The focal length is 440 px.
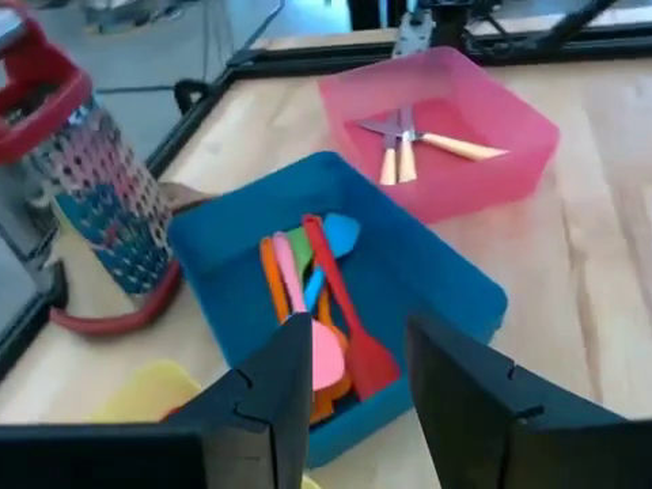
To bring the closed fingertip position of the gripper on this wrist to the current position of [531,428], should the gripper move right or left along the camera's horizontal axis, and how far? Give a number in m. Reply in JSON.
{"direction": "right", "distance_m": 0.019}

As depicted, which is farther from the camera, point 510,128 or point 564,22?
point 564,22

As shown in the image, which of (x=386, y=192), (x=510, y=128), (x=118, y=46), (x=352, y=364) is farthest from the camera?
(x=118, y=46)

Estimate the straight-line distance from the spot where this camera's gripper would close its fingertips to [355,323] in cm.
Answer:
24.8

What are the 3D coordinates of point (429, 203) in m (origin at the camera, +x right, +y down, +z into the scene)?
(0.097, -0.039, 0.417)

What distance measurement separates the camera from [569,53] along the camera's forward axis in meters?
0.621

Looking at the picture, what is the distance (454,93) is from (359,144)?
0.153m

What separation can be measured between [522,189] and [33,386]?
1.603 ft

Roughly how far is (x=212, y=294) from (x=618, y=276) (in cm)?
35.4

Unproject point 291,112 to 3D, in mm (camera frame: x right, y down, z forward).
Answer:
(-52, -197, 657)

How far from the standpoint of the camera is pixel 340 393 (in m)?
0.310

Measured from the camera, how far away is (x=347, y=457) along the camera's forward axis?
0.972 ft

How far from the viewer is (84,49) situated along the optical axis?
3.744m

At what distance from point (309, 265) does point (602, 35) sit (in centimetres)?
56.2

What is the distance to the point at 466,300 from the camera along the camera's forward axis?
332mm

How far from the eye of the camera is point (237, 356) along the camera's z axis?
36.2 cm

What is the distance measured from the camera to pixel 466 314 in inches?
13.31

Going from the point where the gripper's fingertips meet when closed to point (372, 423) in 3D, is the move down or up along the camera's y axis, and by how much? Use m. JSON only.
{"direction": "down", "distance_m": 0.097}

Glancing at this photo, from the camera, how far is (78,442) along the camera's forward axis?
0.035 metres

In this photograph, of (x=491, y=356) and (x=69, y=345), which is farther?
(x=69, y=345)

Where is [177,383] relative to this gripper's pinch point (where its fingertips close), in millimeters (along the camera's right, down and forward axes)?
(-111, 77, 194)

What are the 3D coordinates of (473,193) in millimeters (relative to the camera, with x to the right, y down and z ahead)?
(140, -48, 424)

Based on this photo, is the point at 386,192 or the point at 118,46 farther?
the point at 118,46

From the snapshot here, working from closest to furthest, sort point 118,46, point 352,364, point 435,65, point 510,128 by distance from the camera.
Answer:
point 352,364 < point 510,128 < point 435,65 < point 118,46

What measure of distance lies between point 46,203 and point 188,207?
0.686 ft

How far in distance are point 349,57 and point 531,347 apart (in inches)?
22.28

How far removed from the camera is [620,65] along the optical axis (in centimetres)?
59.9
